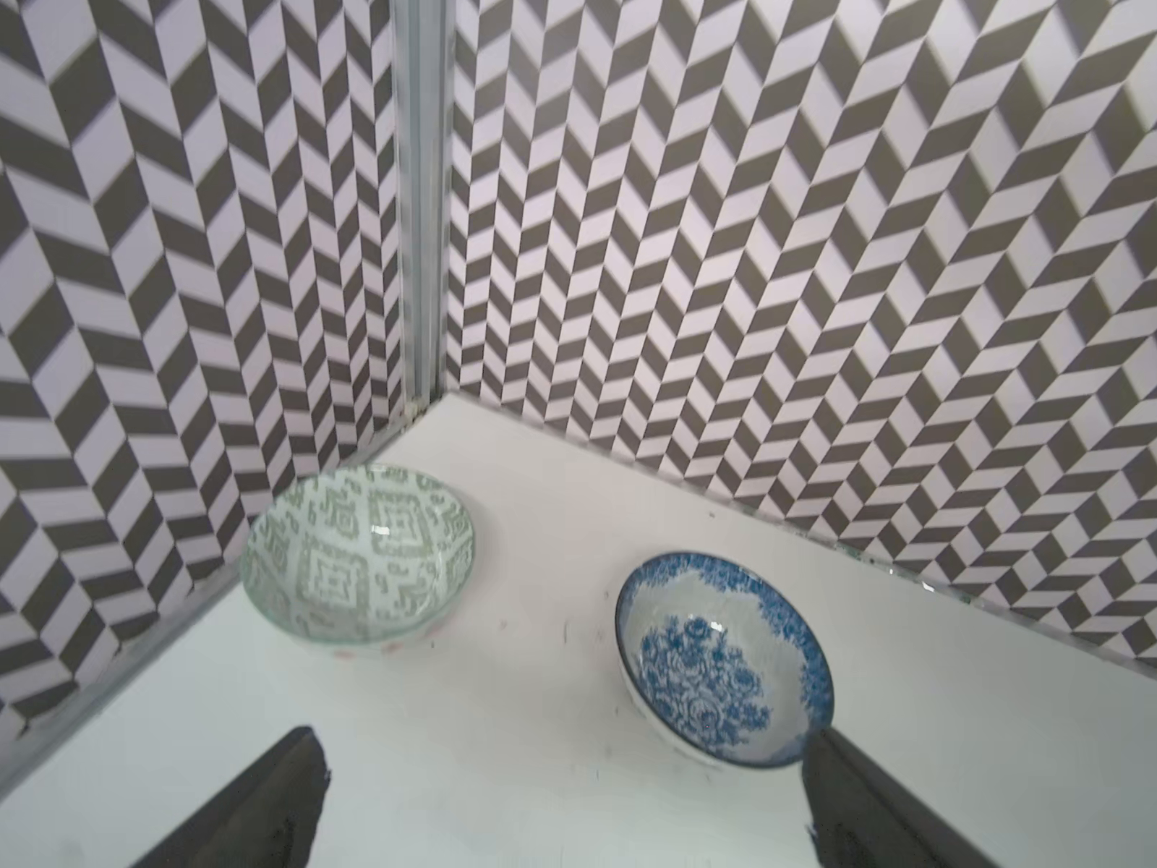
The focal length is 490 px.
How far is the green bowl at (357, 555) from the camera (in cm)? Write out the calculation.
Real size ≈ 12.6 cm
Edge pixels: (340, 468), (374, 643)
Size in the image = √((374 − 340)² + (643 − 468)²) = 178 px
Depth = focal length × real size ÷ size in the image = 490 × 12.6 ÷ 178 = 34.7 cm
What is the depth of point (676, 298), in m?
0.420
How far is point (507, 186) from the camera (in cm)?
42.9
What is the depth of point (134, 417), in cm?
28.8
